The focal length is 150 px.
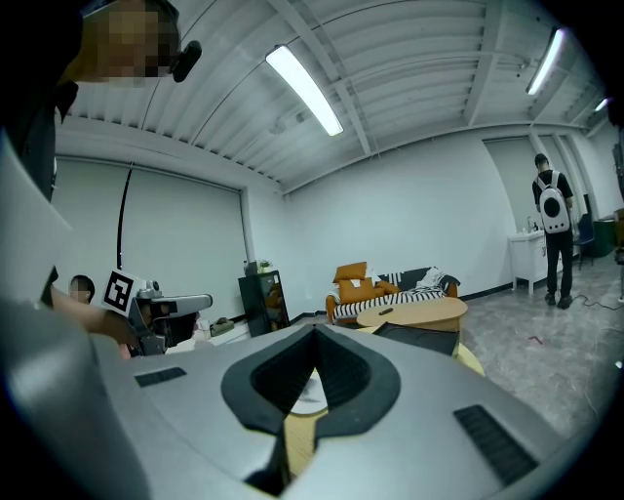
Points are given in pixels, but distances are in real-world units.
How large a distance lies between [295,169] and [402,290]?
2804mm

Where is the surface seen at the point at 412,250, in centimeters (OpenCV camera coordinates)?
(152.8, -3.5, 204.8)

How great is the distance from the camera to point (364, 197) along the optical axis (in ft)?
7.88

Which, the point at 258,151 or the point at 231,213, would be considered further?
the point at 231,213

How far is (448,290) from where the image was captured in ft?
4.31

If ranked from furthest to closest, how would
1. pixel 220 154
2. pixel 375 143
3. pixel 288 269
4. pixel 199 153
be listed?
pixel 288 269
pixel 375 143
pixel 220 154
pixel 199 153

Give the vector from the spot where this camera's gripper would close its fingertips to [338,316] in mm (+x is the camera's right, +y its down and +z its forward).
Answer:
(344, 834, 1830)

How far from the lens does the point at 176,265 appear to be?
1382 millimetres

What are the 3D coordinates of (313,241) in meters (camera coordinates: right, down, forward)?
(-0.019, -0.217, 2.898)

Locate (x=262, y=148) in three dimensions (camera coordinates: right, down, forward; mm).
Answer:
(-789, -1585, 1918)

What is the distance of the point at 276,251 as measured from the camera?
2651 millimetres

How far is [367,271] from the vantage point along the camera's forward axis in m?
2.30

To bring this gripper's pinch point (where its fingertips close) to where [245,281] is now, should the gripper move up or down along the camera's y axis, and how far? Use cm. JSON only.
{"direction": "down", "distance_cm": 30.4}

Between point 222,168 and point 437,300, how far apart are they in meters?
3.23

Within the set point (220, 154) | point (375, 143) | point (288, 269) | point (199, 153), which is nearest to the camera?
point (199, 153)

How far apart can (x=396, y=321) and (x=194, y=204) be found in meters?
2.72

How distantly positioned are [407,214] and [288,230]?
2264 millimetres

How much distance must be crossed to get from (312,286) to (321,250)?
0.75m

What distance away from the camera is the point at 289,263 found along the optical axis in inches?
113.53

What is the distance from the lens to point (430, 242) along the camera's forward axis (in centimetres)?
191.1

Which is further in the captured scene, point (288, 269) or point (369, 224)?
point (288, 269)

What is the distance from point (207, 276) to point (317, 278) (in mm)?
1897

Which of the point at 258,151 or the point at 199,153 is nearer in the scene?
the point at 199,153

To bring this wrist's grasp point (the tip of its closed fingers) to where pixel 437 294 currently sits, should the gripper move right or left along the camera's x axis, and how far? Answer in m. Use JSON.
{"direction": "right", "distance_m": 1.479}

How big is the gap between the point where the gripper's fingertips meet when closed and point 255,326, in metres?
1.92

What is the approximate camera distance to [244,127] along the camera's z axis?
56.18 inches

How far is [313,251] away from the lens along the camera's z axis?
2900 millimetres
